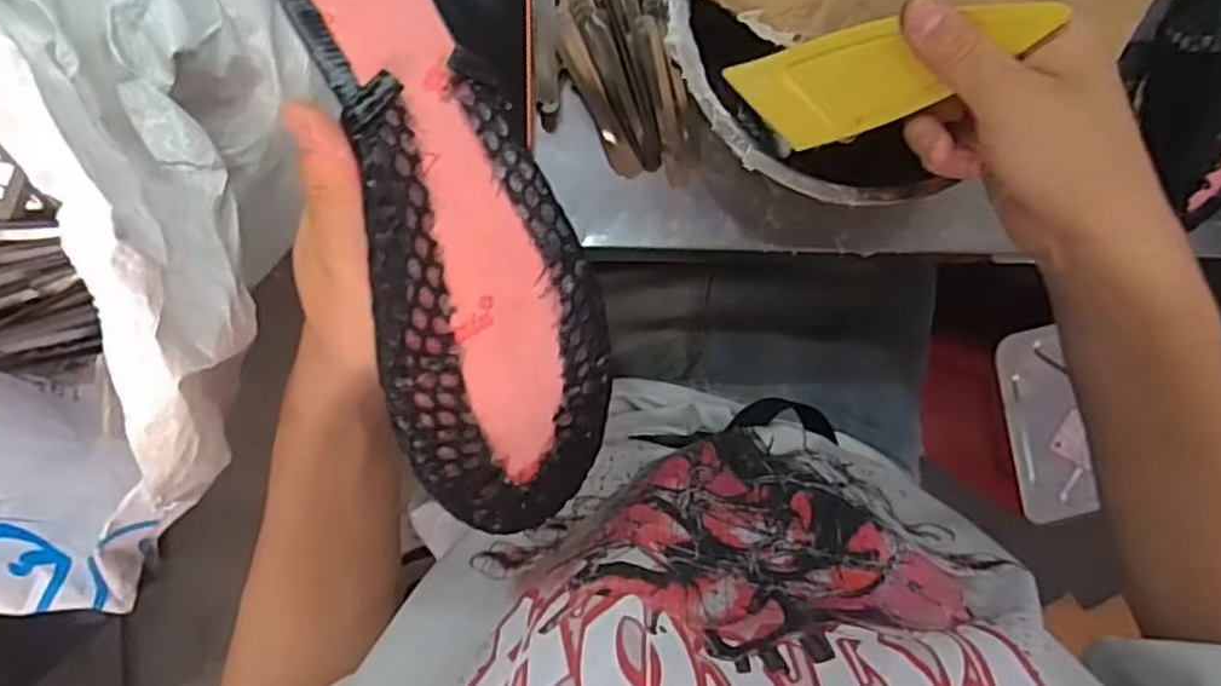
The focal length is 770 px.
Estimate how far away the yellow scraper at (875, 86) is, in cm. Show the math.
Endpoints: (758, 114), (1069, 6)
Physical span ~ 14.2 cm
Apparent span = sqrt((1069 - 758)**2 + (114 - 6)**2) = 329 px
Depth = focal length * physical span / apparent span = 770 * 14.2 / 329 = 33.2 cm
